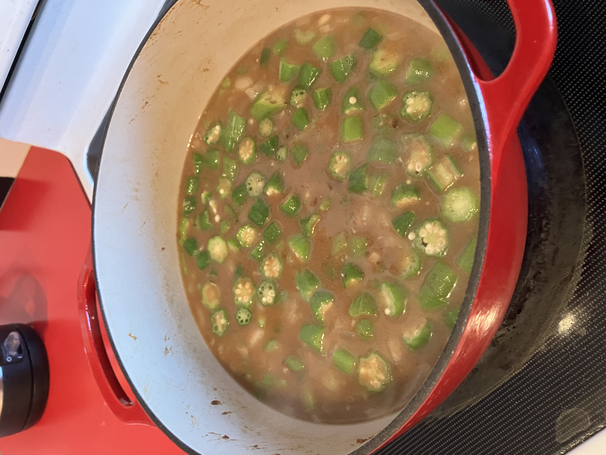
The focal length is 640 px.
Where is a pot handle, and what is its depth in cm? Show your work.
Position in the image: (100, 353)
Endpoints: (88, 253), (126, 423)
Span in the image = sqrt((126 - 88)^2 + (423 - 253)^2) = 174 px
Actual span ≈ 11.4 cm
Depth = focal length * actual span / span in the image = 640 * 11.4 / 174 = 41.9 cm
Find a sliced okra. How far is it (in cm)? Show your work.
Position in the image: (233, 130)
Endpoints: (226, 151), (237, 113)
Span in the image = sqrt((237 - 226)^2 + (151 - 113)^2) = 40 px
Actual span ≈ 2.7 cm
Depth = focal length * actual span / span in the image = 640 * 2.7 / 40 = 43.2 cm
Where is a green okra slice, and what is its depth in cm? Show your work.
Position in the image: (431, 238)
Endpoints: (420, 224), (444, 254)
Span in the image = sqrt((444 - 420)^2 + (254 - 224)^2) = 38 px
Actual span ≈ 2.1 cm
Depth = focal length * actual span / span in the image = 640 * 2.1 / 38 = 35.4 cm
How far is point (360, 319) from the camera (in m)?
0.37
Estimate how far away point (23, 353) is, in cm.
55.8
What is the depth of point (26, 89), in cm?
47.5
